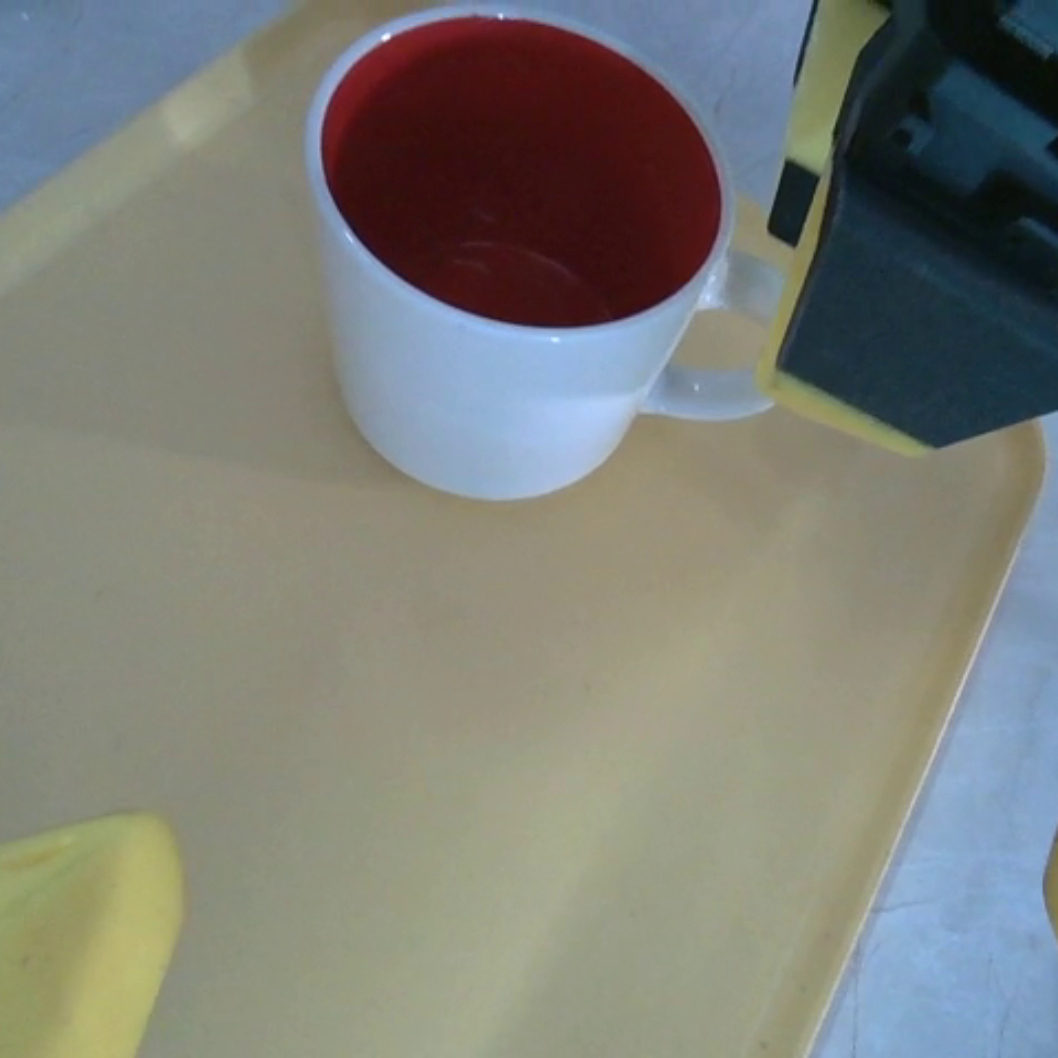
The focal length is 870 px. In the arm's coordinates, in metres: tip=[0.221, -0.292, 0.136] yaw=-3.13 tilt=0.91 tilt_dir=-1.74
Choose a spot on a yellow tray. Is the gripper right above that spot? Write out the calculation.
Yellow tray: pixel (547, 776)
Where the gripper would land: (498, 896)
Error right in the image ≈ 0.010 m
Error up in the image ≈ 0.027 m
Image right, in the arm's axes = (cos(yaw), sin(yaw)) = (cos(-3.13), sin(-3.13)) = (-1.000, -0.012)
Image up, in the arm's axes = (-sin(yaw), cos(yaw)) = (0.012, -1.000)
Move = error right × image right + error up × image up = 0.010 × (-1.000, -0.012) + 0.027 × (0.012, -1.000) = (-0.010, -0.027) m
Goal = tip + move = (0.221, -0.292) + (-0.010, -0.027) = (0.211, -0.319) m
Length of the move = √((-0.010)² + (-0.027)²) = 0.029 m
Lined up (within 0.02 m)? 0.029 ≥ 0.02, so no
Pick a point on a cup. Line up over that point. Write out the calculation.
Cup: pixel (523, 192)
Where the gripper would land: (498, 896)
Error right in the image ≈ -0.006 m (measured parallel to the ground, though from here the point appears right of the landing spot)
Error up in the image ≈ 0.165 m
Image right, in the arm's axes = (cos(yaw), sin(yaw)) = (cos(-3.13), sin(-3.13)) = (-1.000, -0.012)
Image up, in the arm's axes = (-sin(yaw), cos(yaw)) = (0.012, -1.000)
Move = error right × image right + error up × image up = -0.006 × (-1.000, -0.012) + 0.165 × (0.012, -1.000) = (0.008, -0.165) m
Goal = tip + move = (0.221, -0.292) + (0.008, -0.165) = (0.229, -0.457) m
Length of the move = √(0.008² + (-0.165)²) = 0.165 m
Lined up already (within 0.02 m)? 0.165 ≥ 0.02, so no
